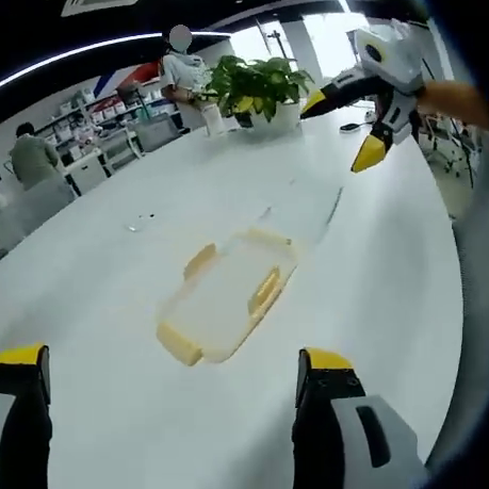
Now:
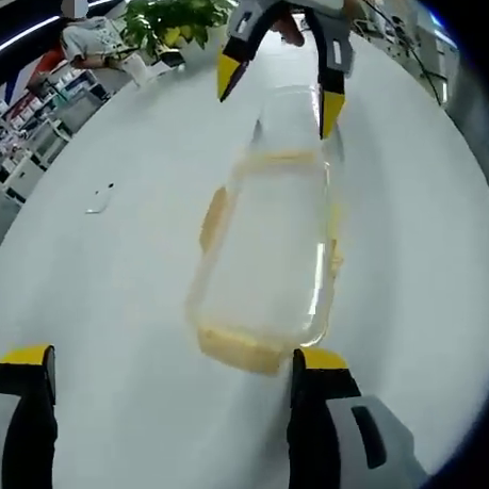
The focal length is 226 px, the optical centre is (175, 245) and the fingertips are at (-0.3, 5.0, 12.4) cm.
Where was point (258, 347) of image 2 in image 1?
[199, 350]
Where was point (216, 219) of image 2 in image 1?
[203, 264]
